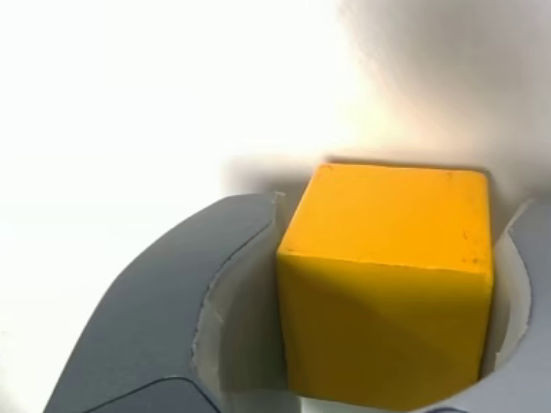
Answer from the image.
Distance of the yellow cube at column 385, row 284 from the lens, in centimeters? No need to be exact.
10 cm

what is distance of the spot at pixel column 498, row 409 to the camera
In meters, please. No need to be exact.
0.06 m

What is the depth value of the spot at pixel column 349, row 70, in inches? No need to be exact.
5 in

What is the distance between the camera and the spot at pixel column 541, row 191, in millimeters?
135 mm

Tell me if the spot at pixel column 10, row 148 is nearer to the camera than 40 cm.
yep

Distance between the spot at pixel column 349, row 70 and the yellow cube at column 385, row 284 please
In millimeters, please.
57 mm

